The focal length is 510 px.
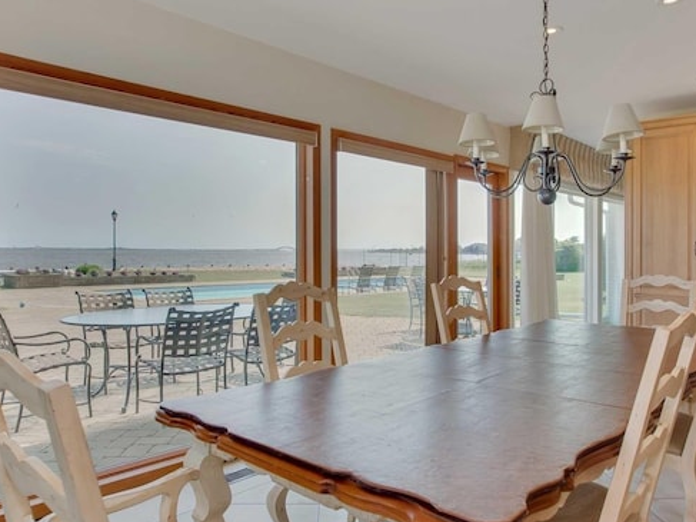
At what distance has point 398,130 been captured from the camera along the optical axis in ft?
13.1

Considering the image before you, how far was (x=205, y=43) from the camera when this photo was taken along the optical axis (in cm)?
286

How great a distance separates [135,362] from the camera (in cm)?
304

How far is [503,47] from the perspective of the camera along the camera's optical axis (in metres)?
3.11

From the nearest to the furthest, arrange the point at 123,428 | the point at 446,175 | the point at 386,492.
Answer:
the point at 386,492 → the point at 123,428 → the point at 446,175

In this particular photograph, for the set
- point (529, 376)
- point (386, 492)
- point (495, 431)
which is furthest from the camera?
point (529, 376)

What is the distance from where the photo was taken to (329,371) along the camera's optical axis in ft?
6.40

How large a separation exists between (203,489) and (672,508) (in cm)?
218

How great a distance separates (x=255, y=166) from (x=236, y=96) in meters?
0.49

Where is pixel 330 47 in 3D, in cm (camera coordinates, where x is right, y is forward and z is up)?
(-10, 315, 131)

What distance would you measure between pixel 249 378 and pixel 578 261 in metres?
4.54

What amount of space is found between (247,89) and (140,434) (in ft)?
6.91

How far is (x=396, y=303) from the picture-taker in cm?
435

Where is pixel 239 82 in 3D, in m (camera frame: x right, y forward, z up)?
(-0.64, 3.03, 1.05)

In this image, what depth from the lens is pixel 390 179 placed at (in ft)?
13.7

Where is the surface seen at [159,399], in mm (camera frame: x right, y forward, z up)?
(-1143, 3151, -841)

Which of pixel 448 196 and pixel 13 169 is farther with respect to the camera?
pixel 448 196

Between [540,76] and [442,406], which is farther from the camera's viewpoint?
[540,76]

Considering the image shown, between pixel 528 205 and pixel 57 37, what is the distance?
4.21 metres

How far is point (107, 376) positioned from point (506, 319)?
368 cm

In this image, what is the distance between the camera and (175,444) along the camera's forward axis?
9.74ft

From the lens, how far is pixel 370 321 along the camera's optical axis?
4135 mm

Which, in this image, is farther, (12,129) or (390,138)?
(390,138)
